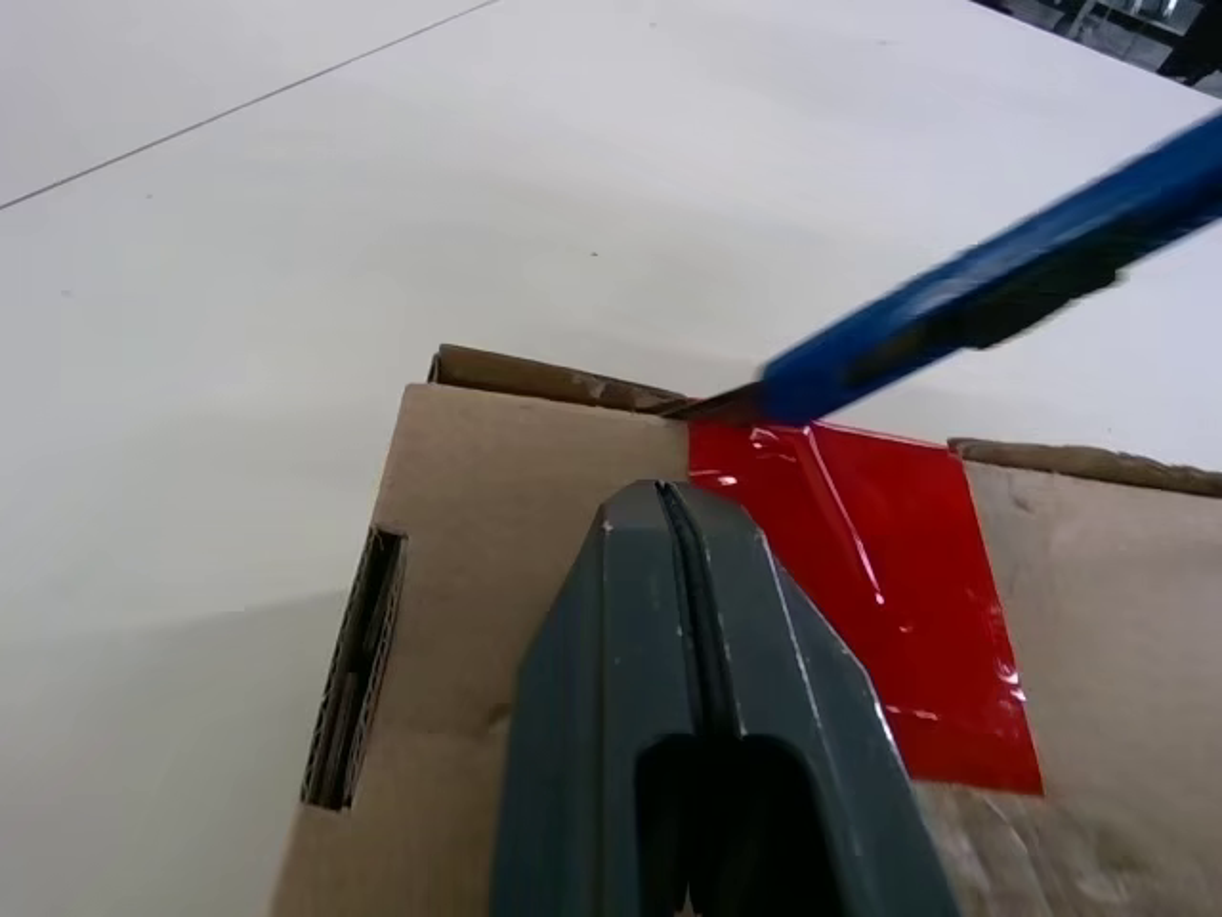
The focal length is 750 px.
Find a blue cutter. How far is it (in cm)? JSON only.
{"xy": [1066, 253], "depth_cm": 9.7}
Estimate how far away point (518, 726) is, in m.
0.064
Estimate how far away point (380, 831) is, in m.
0.075
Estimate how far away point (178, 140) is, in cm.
23.6
